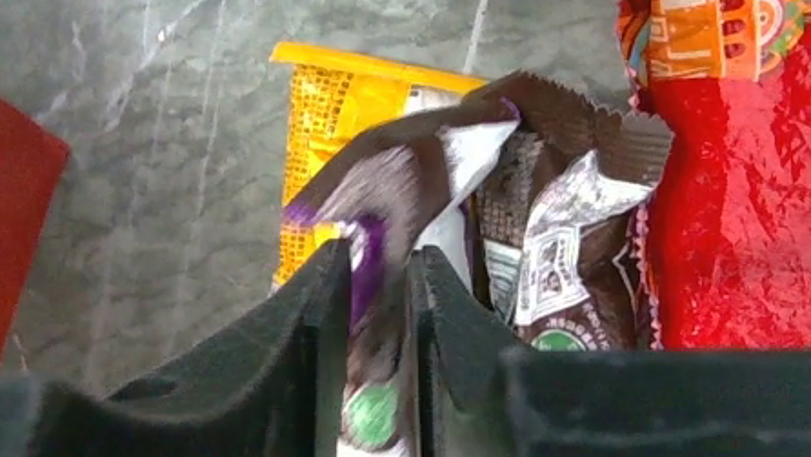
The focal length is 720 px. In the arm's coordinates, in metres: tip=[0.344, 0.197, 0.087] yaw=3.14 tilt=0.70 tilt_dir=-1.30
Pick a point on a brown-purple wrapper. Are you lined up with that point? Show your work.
Brown-purple wrapper: at (397, 195)
Spot straight below the gripper: (395, 252)
Gap right in the picture ≈ 0.001 m
Gap up in the picture ≈ 0.013 m
Picture right, in the arm's axes = (cos(yaw), sin(yaw)) = (cos(3.14), sin(3.14)) = (-1.000, 0.002)
Picture up, in the arm's axes = (-sin(yaw), cos(yaw)) = (-0.002, -1.000)
Move = gap right × picture right + gap up × picture up = 0.001 × (-1.000, 0.002) + 0.013 × (-0.002, -1.000) = (-0.001, -0.013) m
Target = tip + move = (0.344, 0.197) + (-0.001, -0.013) = (0.343, 0.184) m
Distance to move = √((-0.001)² + (-0.013)²) = 0.013 m
Lined up (within 0.02 m)? 0.013 < 0.02, so yes
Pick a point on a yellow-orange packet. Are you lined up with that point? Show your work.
Yellow-orange packet: at (342, 101)
Spot straight below the gripper: (395, 252)
Gap right in the picture ≈ -0.027 m
Gap up in the picture ≈ 0.025 m
Picture right, in the arm's axes = (cos(yaw), sin(yaw)) = (cos(3.14), sin(3.14)) = (-1.000, 0.002)
Picture up, in the arm's axes = (-sin(yaw), cos(yaw)) = (-0.002, -1.000)
Move = gap right × picture right + gap up × picture up = -0.027 × (-1.000, 0.002) + 0.025 × (-0.002, -1.000) = (0.027, -0.025) m
Target = tip + move = (0.344, 0.197) + (0.027, -0.025) = (0.371, 0.172) m
Distance to move = √(0.027² + (-0.025)²) = 0.037 m
Lined up (within 0.02 m)? 0.037 ≥ 0.02, so no
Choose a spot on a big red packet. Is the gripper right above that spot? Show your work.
Big red packet: at (797, 141)
Spot straight below the gripper: (395, 252)
Gap right in the picture ≈ 0.079 m
Gap up in the picture ≈ 0.025 m
Picture right, in the arm's axes = (cos(yaw), sin(yaw)) = (cos(3.14), sin(3.14)) = (-1.000, 0.002)
Picture up, in the arm's axes = (-sin(yaw), cos(yaw)) = (-0.002, -1.000)
Move = gap right × picture right + gap up × picture up = 0.079 × (-1.000, 0.002) + 0.025 × (-0.002, -1.000) = (-0.079, -0.025) m
Target = tip + move = (0.344, 0.197) + (-0.079, -0.025) = (0.265, 0.172) m
Distance to move = √((-0.079)² + (-0.025)²) = 0.083 m
Lined up (within 0.02 m)? 0.083 ≥ 0.02, so no
